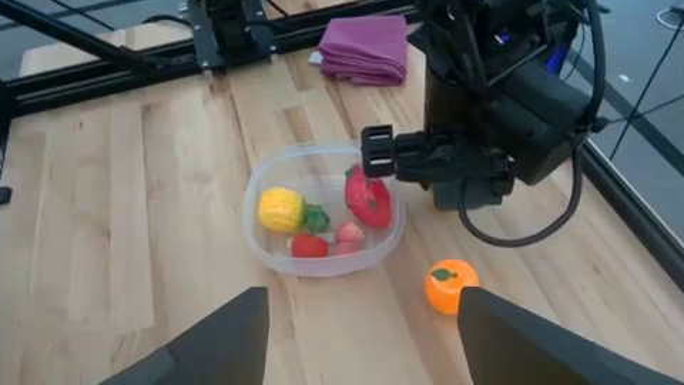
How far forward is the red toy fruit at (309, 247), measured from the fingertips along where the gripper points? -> 36.2 centimeters or so.
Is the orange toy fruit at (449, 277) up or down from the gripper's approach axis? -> To aim directly at the orange toy fruit at (449, 277), the end effector must shift, in its own frame, down.
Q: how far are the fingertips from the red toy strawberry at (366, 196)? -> It's 40.0 centimeters.
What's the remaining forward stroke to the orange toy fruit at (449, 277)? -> The orange toy fruit at (449, 277) is 30.0 centimeters ahead.
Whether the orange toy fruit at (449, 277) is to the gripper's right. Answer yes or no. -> Yes
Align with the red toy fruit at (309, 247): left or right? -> Hmm, left.
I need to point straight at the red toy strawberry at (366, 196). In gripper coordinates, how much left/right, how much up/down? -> The alignment correction needed for the red toy strawberry at (366, 196) in gripper coordinates is 3.2 centimeters to the right and 9.5 centimeters down.
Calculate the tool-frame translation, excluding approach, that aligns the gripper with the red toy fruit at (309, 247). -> In the gripper's own frame, pointing the fingers straight at the red toy fruit at (309, 247) calls for a shift of 3.0 centimeters to the left and 14.5 centimeters down.
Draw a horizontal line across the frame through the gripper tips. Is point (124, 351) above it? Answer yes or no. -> No.
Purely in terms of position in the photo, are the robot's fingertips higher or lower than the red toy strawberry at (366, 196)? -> The robot's fingertips are lower in the photo.
